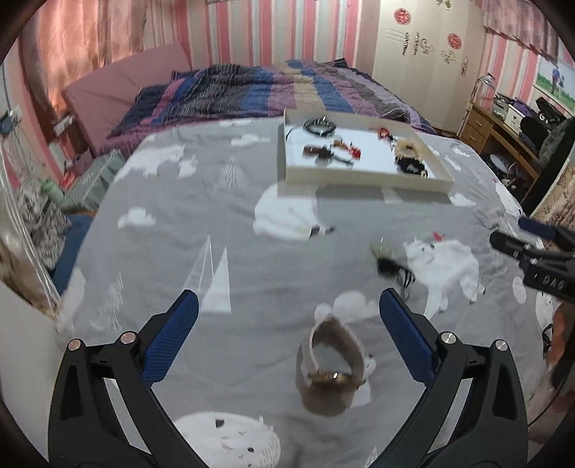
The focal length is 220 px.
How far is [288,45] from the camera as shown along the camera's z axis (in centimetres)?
205.1

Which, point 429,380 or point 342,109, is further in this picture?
point 342,109

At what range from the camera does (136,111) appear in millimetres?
1134

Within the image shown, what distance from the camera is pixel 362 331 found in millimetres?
207

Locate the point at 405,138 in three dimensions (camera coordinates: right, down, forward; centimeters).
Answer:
(30.5, -23.6, 48.2)

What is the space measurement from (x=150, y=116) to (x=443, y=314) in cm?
165.9

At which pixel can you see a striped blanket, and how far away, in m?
[272,86], 1.365 m

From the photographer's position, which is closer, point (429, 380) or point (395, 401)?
point (429, 380)

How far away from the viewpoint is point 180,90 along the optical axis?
1.250 m

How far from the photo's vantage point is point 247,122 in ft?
1.582

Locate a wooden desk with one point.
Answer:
(499, 130)

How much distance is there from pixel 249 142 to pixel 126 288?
344 millimetres

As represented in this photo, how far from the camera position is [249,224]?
292 millimetres

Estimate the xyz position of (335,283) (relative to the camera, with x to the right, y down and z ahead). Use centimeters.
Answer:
(5.5, 6.1, 24.2)

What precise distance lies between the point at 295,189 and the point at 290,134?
181 mm

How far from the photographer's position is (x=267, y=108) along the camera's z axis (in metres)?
1.073

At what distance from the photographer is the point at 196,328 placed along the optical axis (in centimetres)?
20.3

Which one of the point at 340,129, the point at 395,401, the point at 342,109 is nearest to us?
the point at 395,401

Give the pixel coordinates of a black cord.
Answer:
[386, 257]

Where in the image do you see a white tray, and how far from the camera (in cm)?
[363, 178], 33.5 cm

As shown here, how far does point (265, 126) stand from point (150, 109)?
1284 mm
